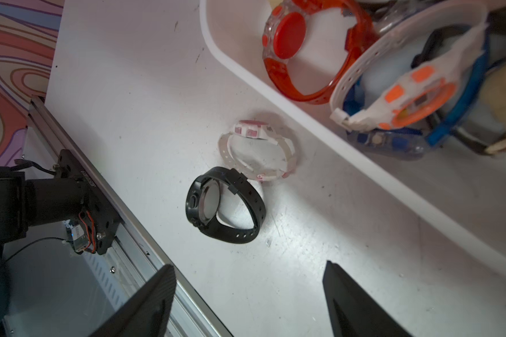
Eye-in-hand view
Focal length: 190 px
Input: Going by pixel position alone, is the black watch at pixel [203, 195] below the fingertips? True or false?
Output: False.
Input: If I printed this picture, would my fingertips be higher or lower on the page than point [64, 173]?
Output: Lower.
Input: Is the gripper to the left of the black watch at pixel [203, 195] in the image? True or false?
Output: False.
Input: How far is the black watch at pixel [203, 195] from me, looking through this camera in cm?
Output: 17.0 centimetres.
